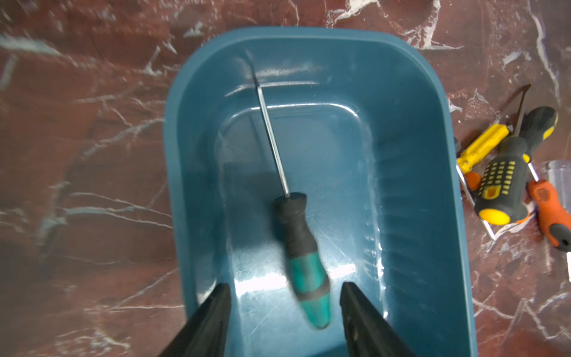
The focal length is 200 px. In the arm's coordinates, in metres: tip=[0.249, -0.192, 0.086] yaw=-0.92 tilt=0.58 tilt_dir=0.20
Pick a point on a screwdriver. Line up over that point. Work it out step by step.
Screwdriver: pixel (295, 228)
Spot straight below the gripper: (262, 250)
Offset right in the image: about 0.020 m
Offset up in the image: about 0.019 m
Image right, in the arm's axes = (cos(yaw), sin(yaw)) = (cos(-0.92), sin(-0.92)) = (0.606, -0.796)
Image up, in the arm's axes = (-sin(yaw), cos(yaw)) = (0.796, 0.606)
Move = offset right * image right + offset up * image up = 0.020 * (0.606, -0.796) + 0.019 * (0.796, 0.606) = (0.027, -0.004) m
Target = tip + move = (0.249, -0.192) + (0.027, -0.004) = (0.276, -0.196) m
Length of the move = sqrt(0.027^2 + (-0.004)^2) = 0.027 m
Lined up before moving (within 0.02 m)? 0.027 >= 0.02, so no
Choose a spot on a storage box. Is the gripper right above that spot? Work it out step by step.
Storage box: pixel (417, 186)
Spot straight below the gripper: (262, 250)
Offset right in the image: about 0.109 m
Offset up in the image: about 0.046 m
Image right, in the arm's axes = (cos(yaw), sin(yaw)) = (cos(-0.92), sin(-0.92)) = (0.606, -0.796)
Image up, in the arm's axes = (-sin(yaw), cos(yaw)) = (0.796, 0.606)
Move = offset right * image right + offset up * image up = 0.109 * (0.606, -0.796) + 0.046 * (0.796, 0.606) = (0.103, -0.059) m
Target = tip + move = (0.249, -0.192) + (0.103, -0.059) = (0.352, -0.251) m
Length of the move = sqrt(0.103^2 + (-0.059)^2) = 0.119 m
Lined up (within 0.02 m)? 0.119 >= 0.02, so no
